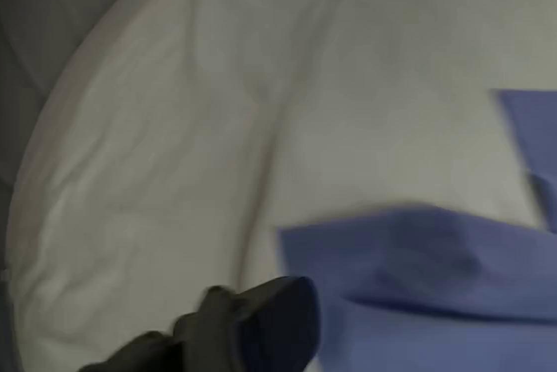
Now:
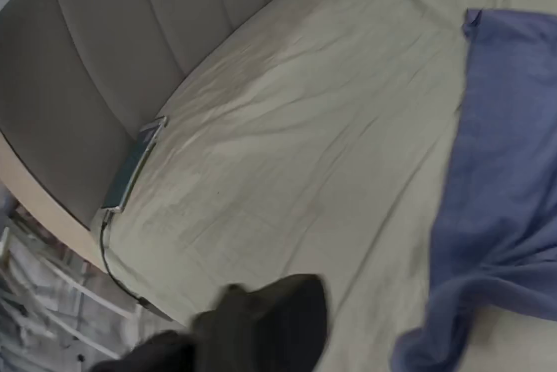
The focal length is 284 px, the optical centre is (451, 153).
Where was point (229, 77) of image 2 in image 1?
out of view
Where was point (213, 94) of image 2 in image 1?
out of view
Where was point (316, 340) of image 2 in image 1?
on the gripper
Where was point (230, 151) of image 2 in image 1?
out of view
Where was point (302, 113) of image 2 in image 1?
out of view
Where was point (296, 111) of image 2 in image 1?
out of view
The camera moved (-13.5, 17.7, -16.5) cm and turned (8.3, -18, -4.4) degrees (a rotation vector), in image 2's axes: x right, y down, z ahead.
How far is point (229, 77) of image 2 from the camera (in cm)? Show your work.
In image 1: out of view, so can't triangulate
Estimated depth ≈ 33.8 cm
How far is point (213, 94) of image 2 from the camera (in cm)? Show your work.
In image 1: out of view, so can't triangulate
Estimated depth ≈ 31.3 cm
